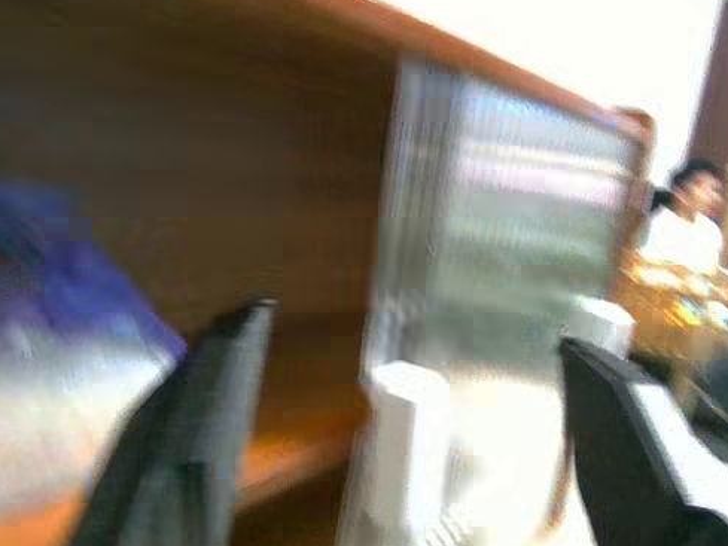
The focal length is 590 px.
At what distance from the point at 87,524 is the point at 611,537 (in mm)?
77

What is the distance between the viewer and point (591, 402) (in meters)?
0.10

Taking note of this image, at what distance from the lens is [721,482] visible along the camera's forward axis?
7.6 cm

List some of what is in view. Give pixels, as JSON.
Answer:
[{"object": "blurred purple box", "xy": [8, 335]}, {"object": "person", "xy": [682, 222]}, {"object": "white door handle", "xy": [402, 445]}]

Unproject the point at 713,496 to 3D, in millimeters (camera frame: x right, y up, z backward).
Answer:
(46, -29, -74)

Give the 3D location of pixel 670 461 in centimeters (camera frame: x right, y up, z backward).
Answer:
(4.3, -2.6, -7.9)

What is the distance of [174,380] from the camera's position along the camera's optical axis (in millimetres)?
88

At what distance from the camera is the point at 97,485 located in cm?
6.9

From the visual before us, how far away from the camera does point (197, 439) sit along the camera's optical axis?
0.253ft

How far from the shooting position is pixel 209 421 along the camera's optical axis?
0.270 feet

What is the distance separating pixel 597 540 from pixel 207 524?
0.07 metres

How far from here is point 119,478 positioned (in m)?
0.07

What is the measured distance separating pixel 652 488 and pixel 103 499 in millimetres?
72

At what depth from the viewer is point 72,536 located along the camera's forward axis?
65 mm

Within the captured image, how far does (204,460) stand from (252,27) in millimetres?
188
